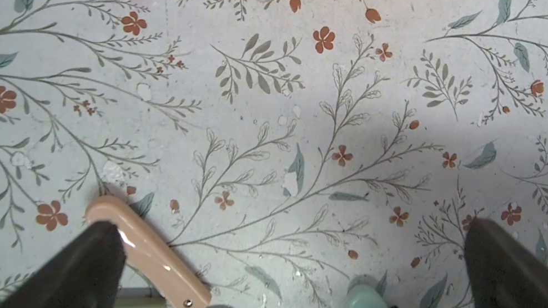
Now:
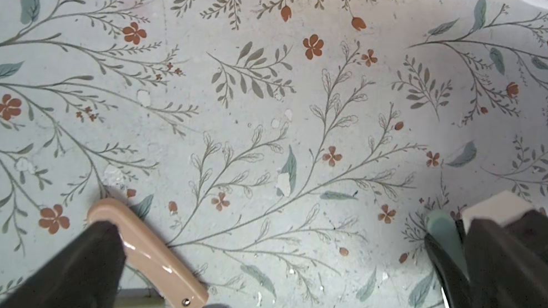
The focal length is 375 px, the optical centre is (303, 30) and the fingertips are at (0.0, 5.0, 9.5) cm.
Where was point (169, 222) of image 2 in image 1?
[171, 220]
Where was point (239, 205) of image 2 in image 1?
[244, 204]
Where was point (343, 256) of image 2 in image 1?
[352, 259]
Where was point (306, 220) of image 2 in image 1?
[313, 221]
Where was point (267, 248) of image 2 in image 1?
[273, 249]
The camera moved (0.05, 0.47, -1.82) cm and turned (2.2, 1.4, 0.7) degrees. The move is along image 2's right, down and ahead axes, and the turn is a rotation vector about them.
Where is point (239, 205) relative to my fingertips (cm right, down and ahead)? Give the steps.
Match in image 1: (244, 204)
Lens distortion: small, but non-square pixels can throw off triangulation
Depth by eye ≈ 26.9 cm
Right of the camera ≈ -4.6 cm
Down from the camera ≈ 11.7 cm
Offset = (right, down, depth) - fingertips = (-4.6, 11.7, 26.9) - (0.0, 5.0, 9.5) = (-4.6, 6.7, 17.4) cm
Between the fingers? no
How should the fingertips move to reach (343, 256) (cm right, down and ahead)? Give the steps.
Match in image 1: (352, 259)
Lens distortion: small
Without the rotation = (352, 259) rotated by (-2.2, -1.4, -0.7) degrees = (347, 278)
Shift in y = 278 - 256 = 22 px
Pixels from centre = 278 - 30 = 248 px
Depth = (focal length * move down - pixels from centre * move ahead) / shift = (375 * 0.47 - 248 * (-1.82)) / 22 = (176.25 - (-451.36)) / 22 = 627.61 / 22 = 28.5 cm
Right of the camera ≈ 3.1 cm
Down from the camera ≈ 16.1 cm
Offset = (right, down, depth) - fingertips = (3.1, 16.1, 28.5) - (0.0, 5.0, 9.5) = (3.1, 11.1, 19.0) cm
Between the fingers? no
